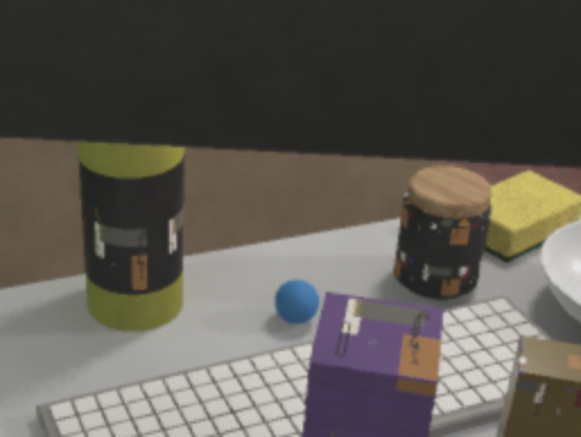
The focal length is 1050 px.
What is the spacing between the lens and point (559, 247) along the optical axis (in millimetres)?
1000

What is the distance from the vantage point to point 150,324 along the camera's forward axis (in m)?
0.909

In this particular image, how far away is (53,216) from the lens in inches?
48.08

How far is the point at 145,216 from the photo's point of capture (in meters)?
0.850

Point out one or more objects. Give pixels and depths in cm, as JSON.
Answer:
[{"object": "jar", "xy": [444, 232], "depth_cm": 93.5}, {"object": "ball", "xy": [297, 302], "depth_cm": 90.9}]

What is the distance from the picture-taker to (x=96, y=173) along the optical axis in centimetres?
83.3

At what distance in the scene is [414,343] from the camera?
0.586 meters

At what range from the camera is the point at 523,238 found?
1.037 meters

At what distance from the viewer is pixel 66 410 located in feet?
2.596
